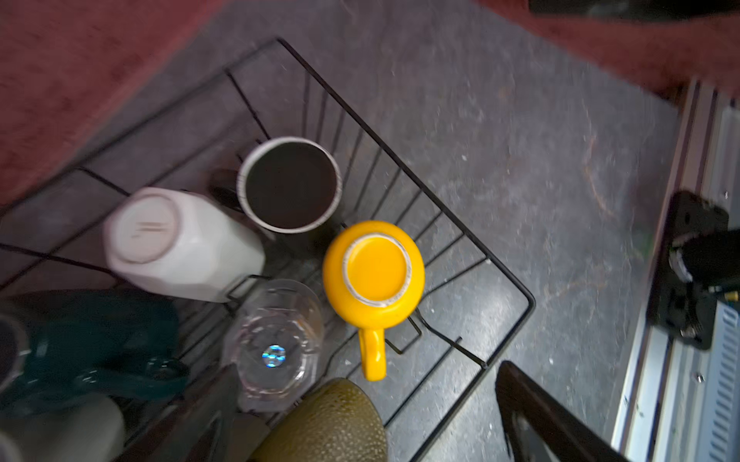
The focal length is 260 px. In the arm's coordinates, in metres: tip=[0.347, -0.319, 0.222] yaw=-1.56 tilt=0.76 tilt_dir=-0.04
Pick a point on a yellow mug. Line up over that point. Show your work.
Yellow mug: pixel (376, 272)
Spot straight below the gripper: (358, 345)
Offset right in the image ≈ 0.013 m
Offset up in the image ≈ 0.049 m
Image right, in the arm's axes = (cos(yaw), sin(yaw)) = (cos(-1.56), sin(-1.56)) = (0.011, -1.000)
Image up, in the arm's axes = (-sin(yaw), cos(yaw)) = (1.000, 0.011)
Move = offset right · image right + offset up · image up = 0.013 · (0.011, -1.000) + 0.049 · (1.000, 0.011) = (0.049, -0.012) m
Target = tip + move = (0.347, -0.319) + (0.049, -0.012) = (0.396, -0.331) m
Length of the move = √(0.049² + (-0.012)²) = 0.050 m
Lined up before the move (within 0.02 m)? 0.050 ≥ 0.02, so no
